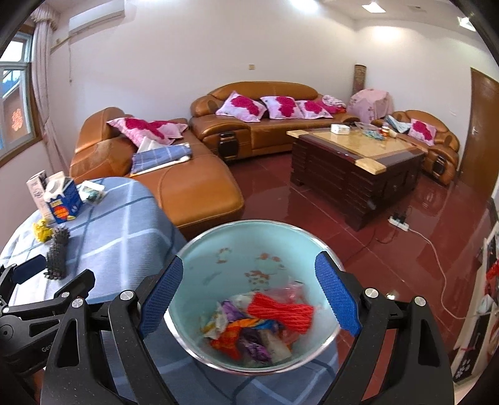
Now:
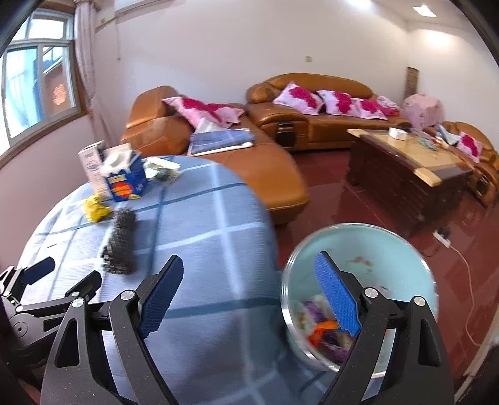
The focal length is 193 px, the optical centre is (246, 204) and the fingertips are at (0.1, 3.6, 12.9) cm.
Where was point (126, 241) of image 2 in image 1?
[59, 253]
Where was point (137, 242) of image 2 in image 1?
[69, 254]
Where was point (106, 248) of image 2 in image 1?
[45, 259]
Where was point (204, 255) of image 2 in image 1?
[108, 258]
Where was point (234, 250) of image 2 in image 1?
[127, 252]
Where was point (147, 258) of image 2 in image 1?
[74, 266]
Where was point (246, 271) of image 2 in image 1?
[133, 268]
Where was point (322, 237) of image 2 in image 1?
[211, 237]
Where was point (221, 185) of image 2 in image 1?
[132, 200]
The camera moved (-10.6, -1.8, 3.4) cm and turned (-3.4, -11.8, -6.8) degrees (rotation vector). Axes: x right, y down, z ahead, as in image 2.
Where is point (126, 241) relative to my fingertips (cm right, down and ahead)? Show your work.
Same point in image 1: (59, 253)
Lens distortion: too large to triangulate
Depth ≈ 22.7 cm
Right of the camera ≈ -16.7 cm
Down from the camera ≈ 5.2 cm
Offset = (right, down, depth) - fingertips = (-16.7, 5.2, 22.7) - (0.1, 3.6, 12.9) = (-16.8, 1.6, 9.8) cm
Is that point where the fingertips would close? no
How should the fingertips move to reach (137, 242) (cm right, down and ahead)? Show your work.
Same point in image 1: (69, 254)
Lens distortion: too large to triangulate
Depth ≈ 25.3 cm
Right of the camera ≈ -16.4 cm
Down from the camera ≈ 5.7 cm
Offset = (right, down, depth) - fingertips = (-16.4, 5.7, 25.3) - (0.1, 3.6, 12.9) = (-16.5, 2.1, 12.4) cm
Is that point where the fingertips would close? no
